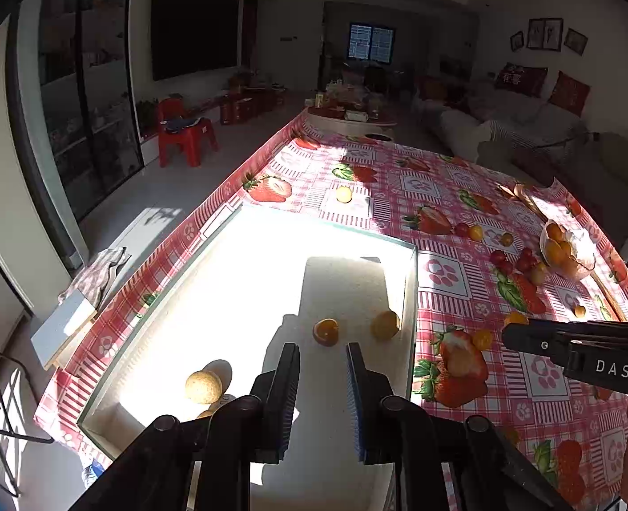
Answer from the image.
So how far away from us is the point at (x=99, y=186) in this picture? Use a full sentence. The point at (x=99, y=186) has a depth from the camera of 135.6 centimetres.
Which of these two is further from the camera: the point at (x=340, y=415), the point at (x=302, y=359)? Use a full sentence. Of the two, the point at (x=340, y=415) and the point at (x=302, y=359), the farther is the point at (x=302, y=359).
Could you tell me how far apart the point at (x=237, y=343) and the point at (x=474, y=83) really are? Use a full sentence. The point at (x=237, y=343) and the point at (x=474, y=83) are 406.5 centimetres apart.
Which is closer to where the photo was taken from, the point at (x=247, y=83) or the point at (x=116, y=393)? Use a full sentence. Comparing how far the point at (x=247, y=83) and the point at (x=116, y=393) are from the camera, the nearer is the point at (x=116, y=393).
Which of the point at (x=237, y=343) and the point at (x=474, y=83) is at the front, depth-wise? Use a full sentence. Weighing the point at (x=237, y=343) against the point at (x=474, y=83) for camera distance, the nearer is the point at (x=237, y=343).
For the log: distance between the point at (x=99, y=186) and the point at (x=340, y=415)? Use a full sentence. distance from the point at (x=99, y=186) to the point at (x=340, y=415) is roughly 194.4 centimetres
